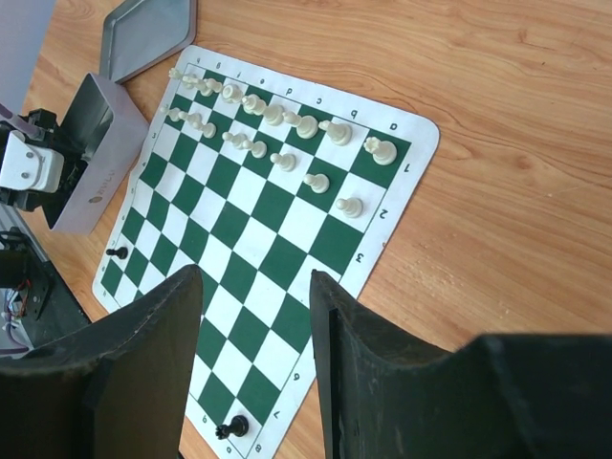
Operator: Under 48 cm from the camera, the point at (424, 72)?
Robot: yes
Operator: is the point at (347, 128) nearer to camera compared to the point at (469, 402)
Robot: no
Operator: The point at (82, 302) — depth in cm?
Robot: 53.3 cm
Operator: which is nearer, the point at (52, 161) or the point at (515, 274)
Robot: the point at (515, 274)
Operator: Need depth of the point at (198, 39) from the camera. (in cm)
Robot: 45.9 cm
